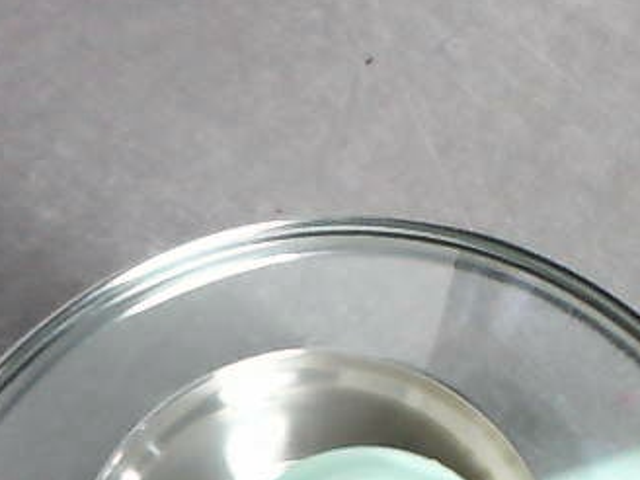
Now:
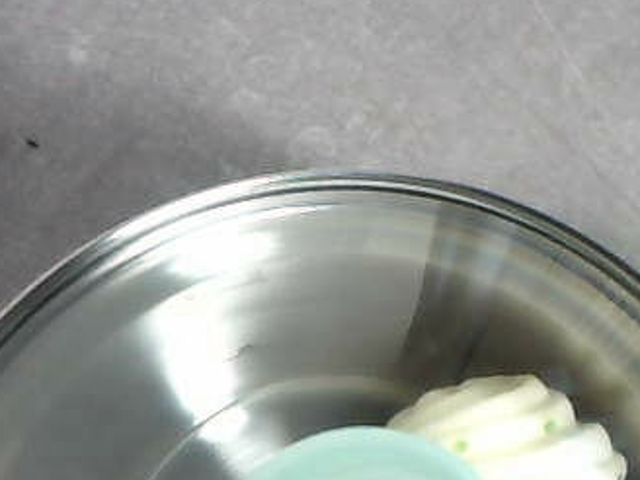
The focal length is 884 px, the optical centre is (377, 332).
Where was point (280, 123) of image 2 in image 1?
[288, 300]
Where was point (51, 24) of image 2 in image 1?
[137, 231]
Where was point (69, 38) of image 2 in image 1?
[148, 240]
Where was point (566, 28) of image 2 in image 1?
hidden
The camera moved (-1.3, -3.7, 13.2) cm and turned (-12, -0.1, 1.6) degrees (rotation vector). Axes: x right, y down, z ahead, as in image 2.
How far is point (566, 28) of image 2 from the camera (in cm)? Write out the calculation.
In image 1: hidden, so can't triangulate
Estimated depth ≈ 35.2 cm
